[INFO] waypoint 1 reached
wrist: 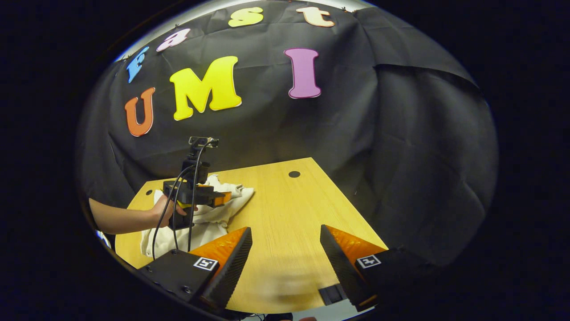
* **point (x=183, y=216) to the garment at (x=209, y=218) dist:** 15.0 centimetres.
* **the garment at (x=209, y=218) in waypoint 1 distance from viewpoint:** 38.5 centimetres.
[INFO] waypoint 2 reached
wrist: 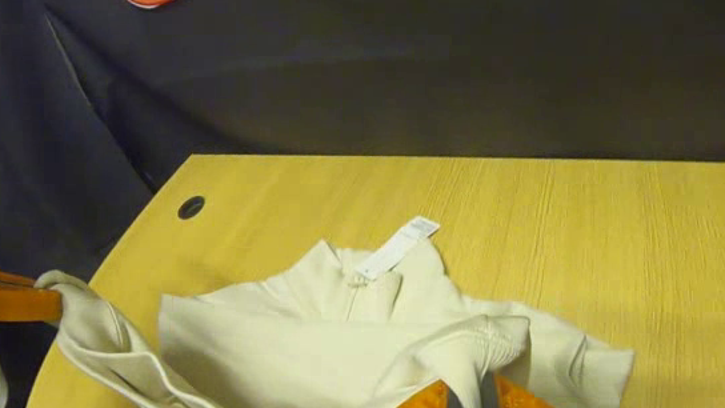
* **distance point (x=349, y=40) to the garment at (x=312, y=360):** 39.0 centimetres.
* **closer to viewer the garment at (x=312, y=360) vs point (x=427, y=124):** The garment at (x=312, y=360).
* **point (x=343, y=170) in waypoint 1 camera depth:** 84.5 centimetres.
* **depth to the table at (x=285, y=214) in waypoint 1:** 44.8 centimetres.
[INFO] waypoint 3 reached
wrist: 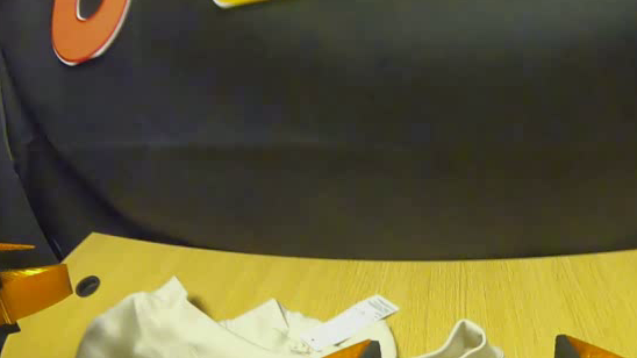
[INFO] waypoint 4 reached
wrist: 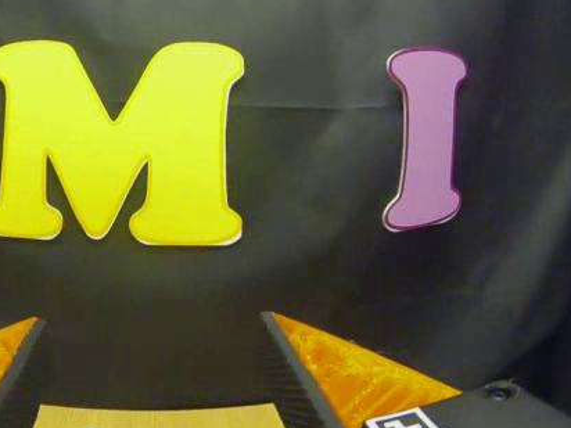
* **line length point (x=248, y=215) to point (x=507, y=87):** 54.5 centimetres.
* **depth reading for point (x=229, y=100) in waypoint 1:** 57.3 centimetres.
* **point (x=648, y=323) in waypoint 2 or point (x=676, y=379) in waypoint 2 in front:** Point (x=676, y=379) in waypoint 2.
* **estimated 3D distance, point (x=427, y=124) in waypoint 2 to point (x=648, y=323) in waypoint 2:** 36.7 centimetres.
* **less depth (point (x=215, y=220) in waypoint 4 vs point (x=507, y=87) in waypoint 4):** Point (x=215, y=220) in waypoint 4.
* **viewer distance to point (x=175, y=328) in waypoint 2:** 42.8 centimetres.
